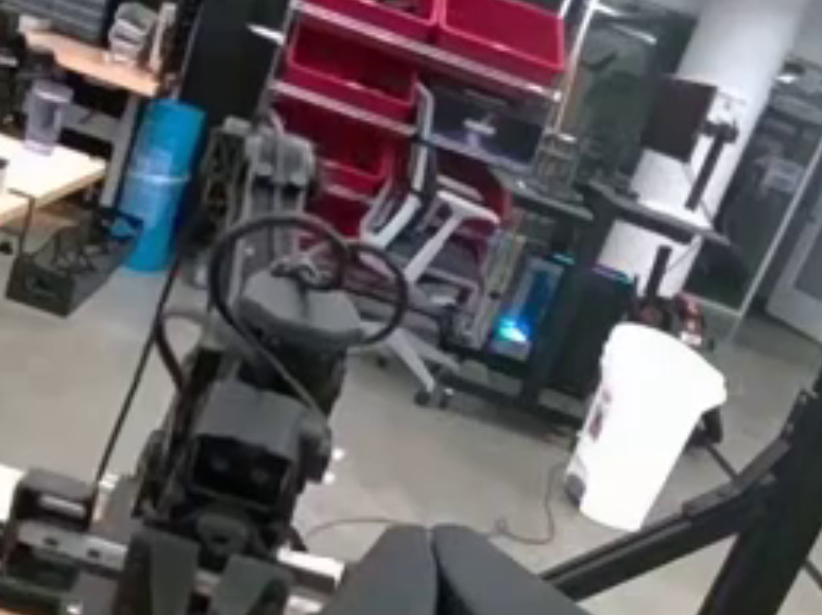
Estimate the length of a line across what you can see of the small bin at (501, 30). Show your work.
True size: about 49.4 cm
Edge pixels: (443, 12), (560, 53)
Size in pixels = sqrt((560 - 443)^2 + (53 - 12)^2) = 124 px
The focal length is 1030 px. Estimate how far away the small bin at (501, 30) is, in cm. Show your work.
Depth = focal length * true size / size in pixels = 1030 * 49.4 / 124 = 410.3 cm
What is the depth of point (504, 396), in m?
4.13
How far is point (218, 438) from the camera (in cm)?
43.5
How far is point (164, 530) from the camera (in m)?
0.45
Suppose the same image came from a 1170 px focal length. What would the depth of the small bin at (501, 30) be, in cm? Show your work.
Depth = focal length * true size / size in pixels = 1170 * 49.4 / 124 = 466.1 cm
